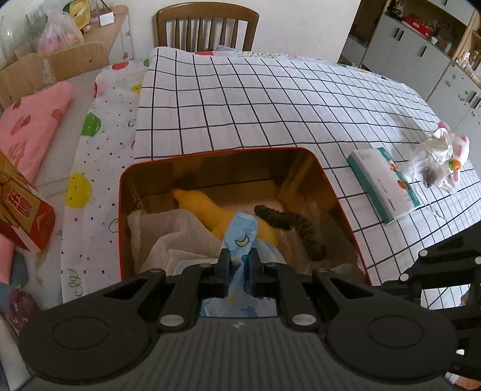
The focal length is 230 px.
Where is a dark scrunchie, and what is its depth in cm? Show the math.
Pixel: (295, 222)
Endpoints: (271, 208), (326, 252)
Apparent size = sqrt((326 - 271)^2 + (252 - 208)^2) = 70 px
Real size ≈ 6.4 cm
Depth = focal length * real size / apparent size = 230 * 6.4 / 70 = 21.0 cm
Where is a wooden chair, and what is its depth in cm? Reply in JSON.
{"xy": [211, 10], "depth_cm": 71.2}
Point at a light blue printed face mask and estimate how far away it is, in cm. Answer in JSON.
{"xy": [242, 231], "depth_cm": 15.7}
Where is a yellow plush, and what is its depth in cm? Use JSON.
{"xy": [204, 207], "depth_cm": 20.0}
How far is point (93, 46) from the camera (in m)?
0.33
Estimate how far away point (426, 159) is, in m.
0.32
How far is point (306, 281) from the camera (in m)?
0.09
